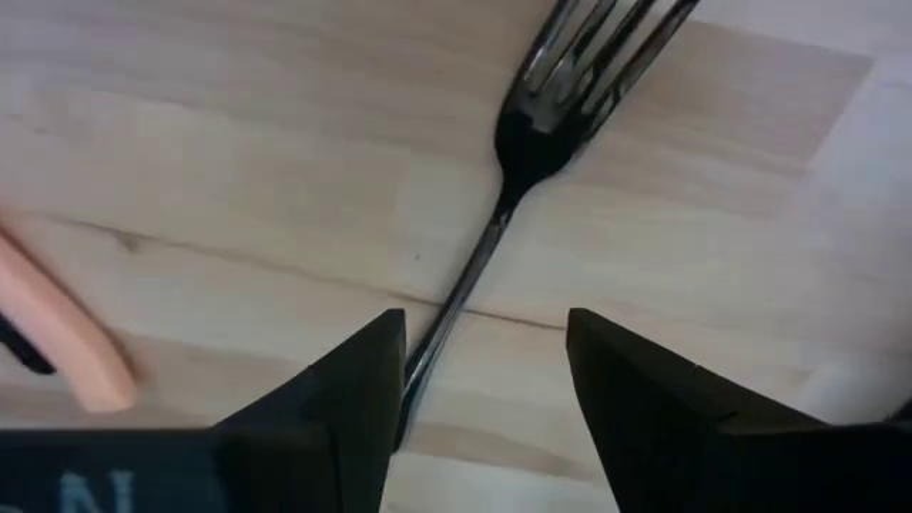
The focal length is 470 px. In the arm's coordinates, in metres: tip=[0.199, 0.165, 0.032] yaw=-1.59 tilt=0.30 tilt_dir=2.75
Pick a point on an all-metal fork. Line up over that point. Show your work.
All-metal fork: at (527, 143)
Going straight down, the gripper lands at: (503, 230)
Gap right in the image ≈ 0.004 m
Gap up in the image ≈ 0.029 m
Image right, in the arm's axes = (cos(yaw), sin(yaw)) = (cos(-1.59), sin(-1.59)) = (-0.019, -1.000)
Image up, in the arm's axes = (-sin(yaw), cos(yaw)) = (1.000, -0.019)
Move = gap right * image right + gap up * image up = 0.004 * (-0.019, -1.000) + 0.029 * (1.000, -0.019) = (0.029, -0.005) m
Target = tip + move = (0.199, 0.165) + (0.029, -0.005) = (0.228, 0.160) m
Distance to move = sqrt(0.029^2 + (-0.005)^2) = 0.029 m
Lined up to begin with (within 0.02 m)? 0.029 >= 0.02, so no
